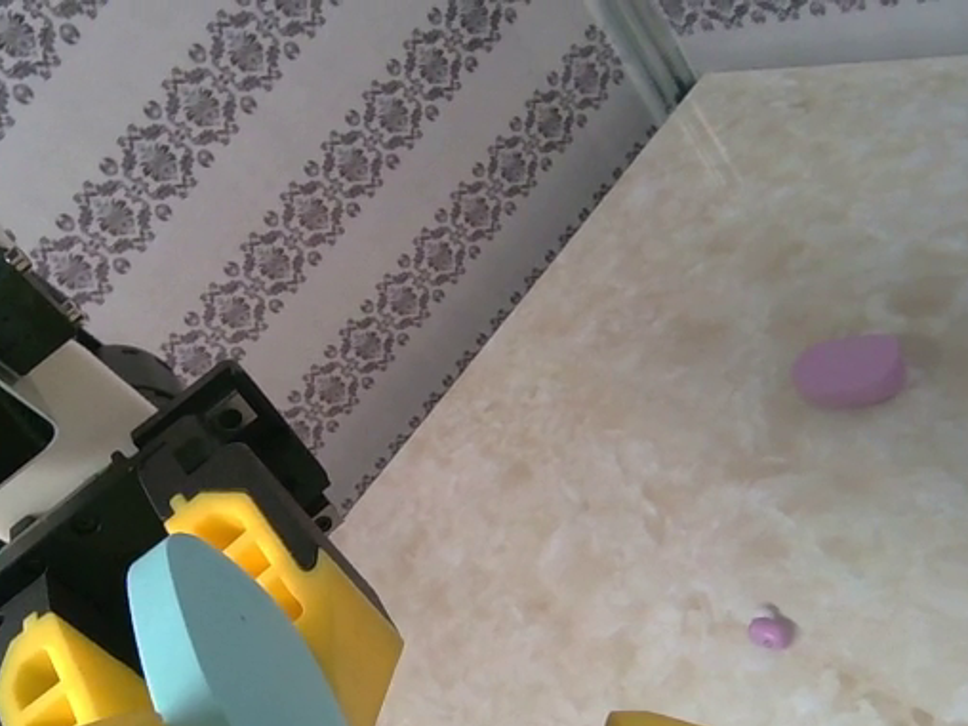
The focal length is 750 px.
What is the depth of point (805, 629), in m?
0.414
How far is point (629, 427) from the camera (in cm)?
57.9
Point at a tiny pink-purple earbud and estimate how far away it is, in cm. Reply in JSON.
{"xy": [770, 629], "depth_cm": 41.6}
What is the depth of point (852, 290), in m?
0.506
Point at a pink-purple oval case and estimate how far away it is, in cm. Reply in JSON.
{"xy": [850, 368], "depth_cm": 45.0}
